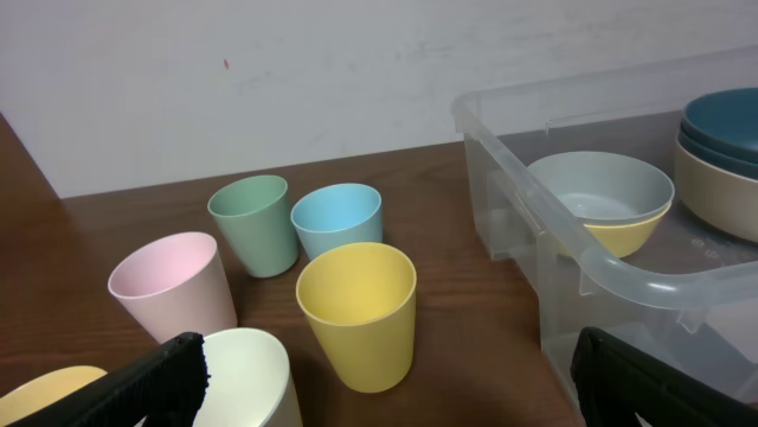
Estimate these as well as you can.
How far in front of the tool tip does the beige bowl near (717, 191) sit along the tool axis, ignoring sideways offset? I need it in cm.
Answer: 21.2 cm.
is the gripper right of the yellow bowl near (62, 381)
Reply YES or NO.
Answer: YES.
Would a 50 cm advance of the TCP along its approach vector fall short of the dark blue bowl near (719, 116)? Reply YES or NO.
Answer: NO.
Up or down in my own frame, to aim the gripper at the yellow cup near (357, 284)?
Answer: Down.
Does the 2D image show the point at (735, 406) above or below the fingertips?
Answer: Below.
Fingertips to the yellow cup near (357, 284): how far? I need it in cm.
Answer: 19.1 cm.
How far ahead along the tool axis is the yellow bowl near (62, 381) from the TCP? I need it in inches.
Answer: 3.1 in.
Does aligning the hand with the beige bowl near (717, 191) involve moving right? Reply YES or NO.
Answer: YES.
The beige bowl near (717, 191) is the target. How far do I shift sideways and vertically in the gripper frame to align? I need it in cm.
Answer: Right by 26.9 cm; down by 4.6 cm.
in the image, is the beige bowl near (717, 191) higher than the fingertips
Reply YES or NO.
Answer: YES.
